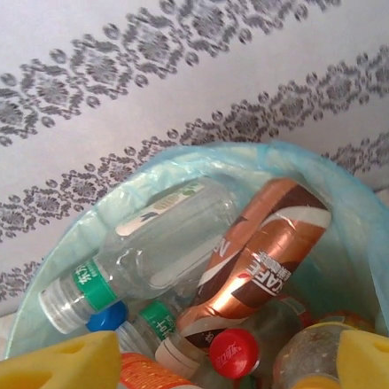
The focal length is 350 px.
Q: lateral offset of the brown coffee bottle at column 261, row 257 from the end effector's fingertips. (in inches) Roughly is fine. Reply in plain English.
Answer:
The horizontal offset in the image from the tool tip to the brown coffee bottle at column 261, row 257 is 1 inch right.
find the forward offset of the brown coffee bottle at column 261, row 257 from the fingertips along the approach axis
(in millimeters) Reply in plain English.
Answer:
The along-axis distance from the fingertips to the brown coffee bottle at column 261, row 257 works out to 135 millimeters.
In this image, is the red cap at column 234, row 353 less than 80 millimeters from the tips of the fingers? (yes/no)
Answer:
no
